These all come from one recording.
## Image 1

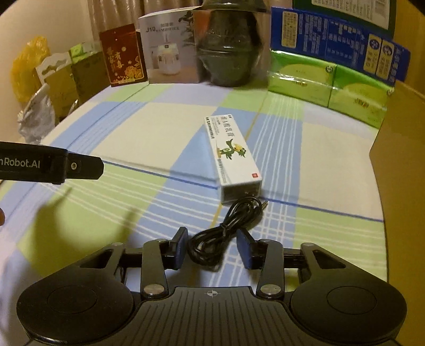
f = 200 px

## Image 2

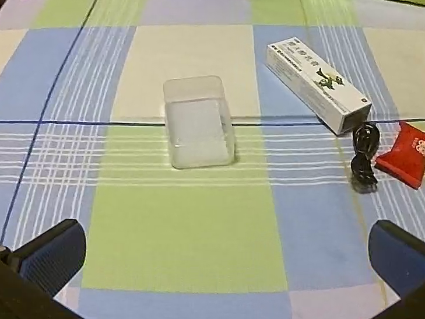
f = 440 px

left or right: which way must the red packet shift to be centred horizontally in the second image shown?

left

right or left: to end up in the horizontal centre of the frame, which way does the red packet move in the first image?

right

